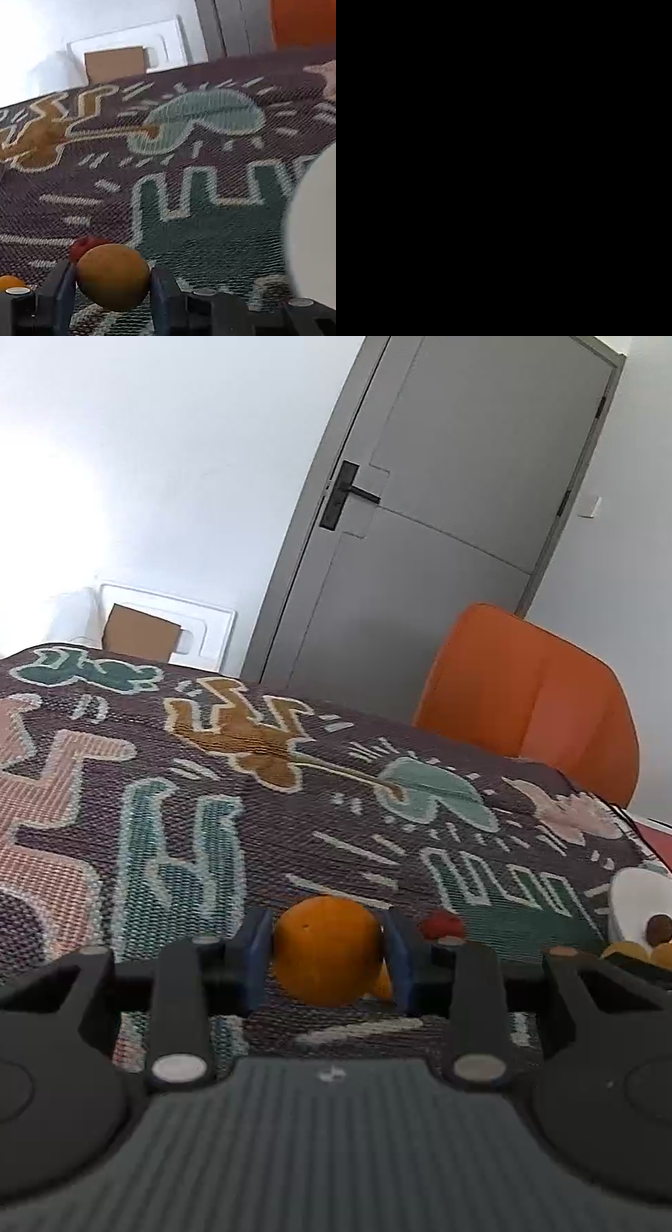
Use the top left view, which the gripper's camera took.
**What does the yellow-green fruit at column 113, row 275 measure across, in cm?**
2.0 cm

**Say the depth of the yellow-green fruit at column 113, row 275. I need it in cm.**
12.0 cm

